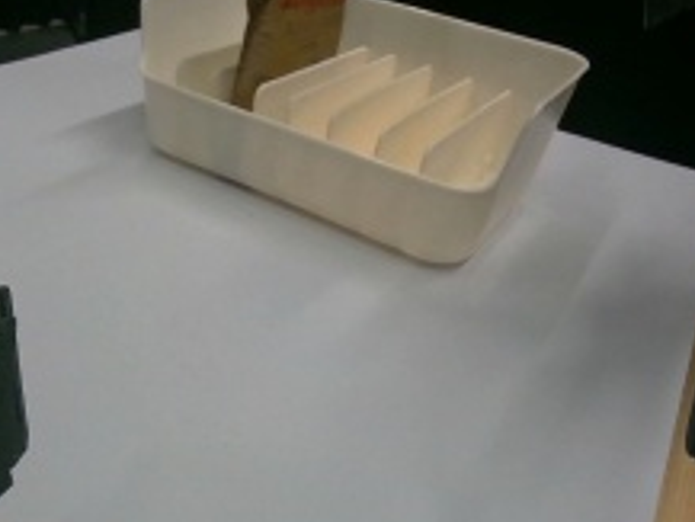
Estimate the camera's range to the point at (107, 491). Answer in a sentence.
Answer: The point at (107, 491) is at a depth of 0.219m.
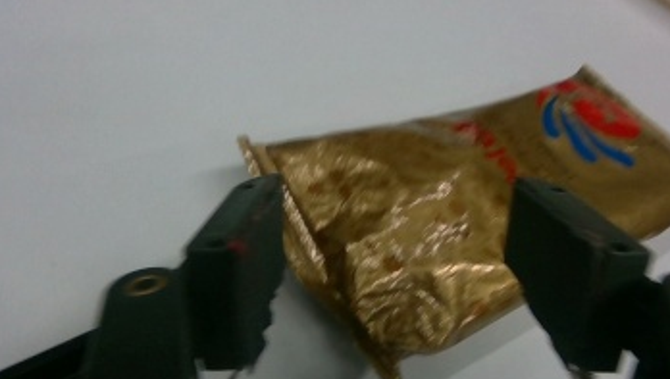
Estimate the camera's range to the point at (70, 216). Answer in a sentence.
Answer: The point at (70, 216) is at a depth of 0.149m.
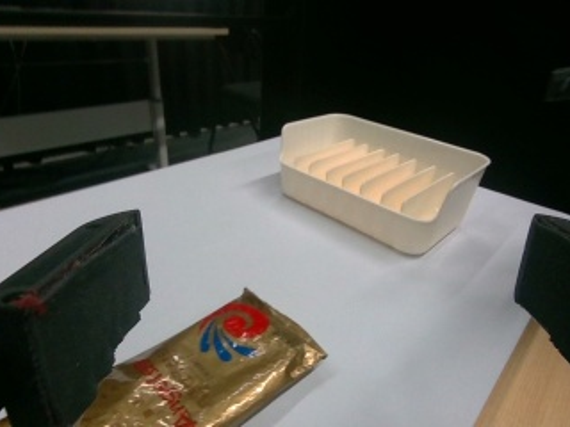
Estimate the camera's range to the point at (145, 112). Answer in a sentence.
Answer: The point at (145, 112) is at a depth of 1.902m.
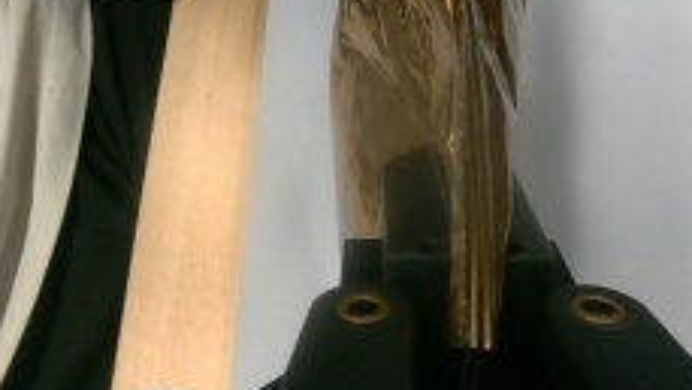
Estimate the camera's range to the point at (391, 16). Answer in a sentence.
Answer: The point at (391, 16) is at a depth of 0.103m.
